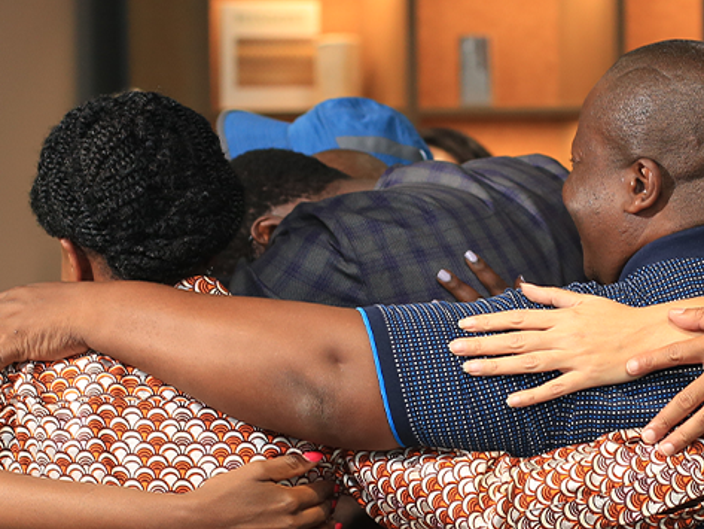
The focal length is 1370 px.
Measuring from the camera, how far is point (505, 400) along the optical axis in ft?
4.12

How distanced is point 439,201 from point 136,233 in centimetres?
47

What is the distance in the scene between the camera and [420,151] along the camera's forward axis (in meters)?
2.85

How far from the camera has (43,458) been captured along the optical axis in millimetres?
1343

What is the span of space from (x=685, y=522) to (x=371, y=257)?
1.74ft

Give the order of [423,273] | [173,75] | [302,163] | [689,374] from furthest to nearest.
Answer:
[173,75] > [302,163] > [423,273] > [689,374]

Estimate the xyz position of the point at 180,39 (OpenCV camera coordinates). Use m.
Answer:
(-0.69, -0.91, 5.64)

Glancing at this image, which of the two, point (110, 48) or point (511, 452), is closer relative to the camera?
point (511, 452)

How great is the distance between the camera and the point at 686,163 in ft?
4.42

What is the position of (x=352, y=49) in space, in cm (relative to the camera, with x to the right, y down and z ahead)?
(0, -85, 541)

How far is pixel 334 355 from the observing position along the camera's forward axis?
1.26 metres

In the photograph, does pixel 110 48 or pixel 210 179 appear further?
pixel 110 48

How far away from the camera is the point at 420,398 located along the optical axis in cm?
126

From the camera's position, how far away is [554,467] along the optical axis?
4.11 ft

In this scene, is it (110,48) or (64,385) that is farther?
(110,48)

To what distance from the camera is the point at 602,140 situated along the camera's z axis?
1.38 meters

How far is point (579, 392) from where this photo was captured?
126 cm

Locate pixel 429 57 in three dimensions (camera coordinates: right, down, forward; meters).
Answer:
(0.32, -0.85, 5.57)

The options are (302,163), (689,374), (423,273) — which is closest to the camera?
(689,374)

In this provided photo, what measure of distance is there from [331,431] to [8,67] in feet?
14.6

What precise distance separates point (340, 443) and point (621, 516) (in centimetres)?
27

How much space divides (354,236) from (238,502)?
0.43m

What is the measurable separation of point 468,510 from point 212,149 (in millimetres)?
426
